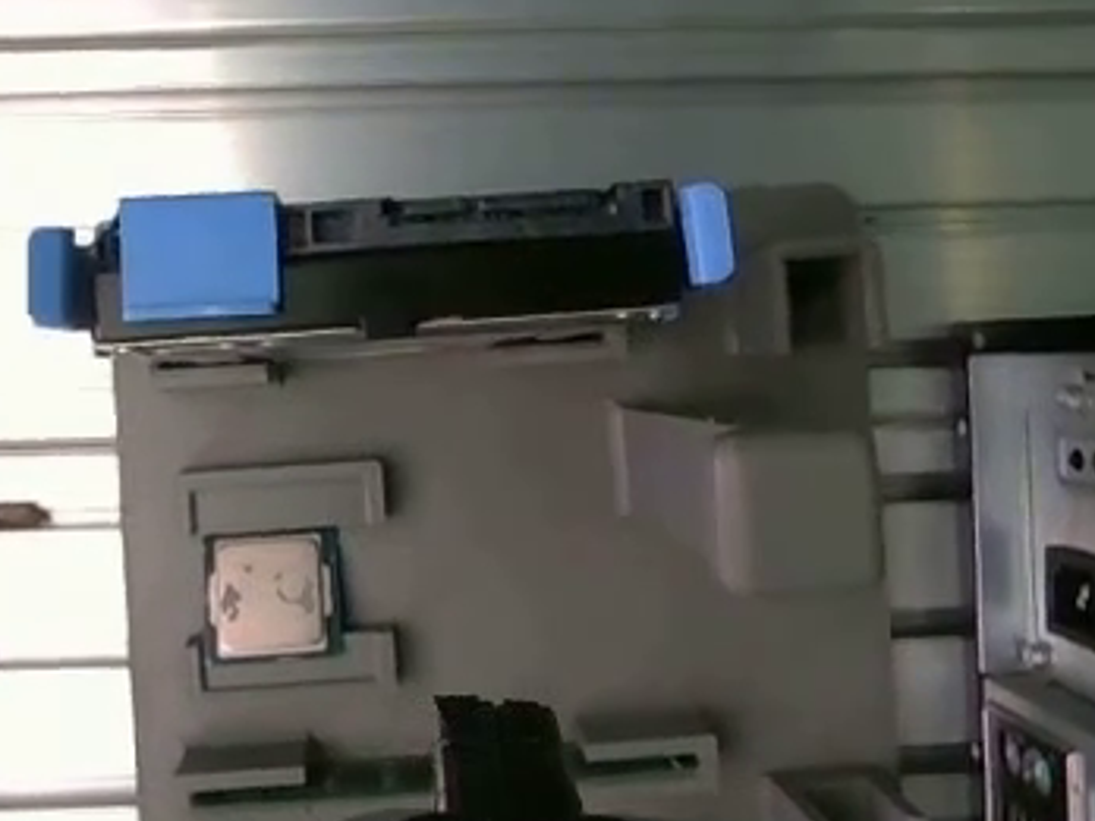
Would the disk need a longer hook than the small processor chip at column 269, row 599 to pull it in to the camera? No.
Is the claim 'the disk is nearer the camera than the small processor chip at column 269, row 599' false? No.
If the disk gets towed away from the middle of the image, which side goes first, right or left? Left.
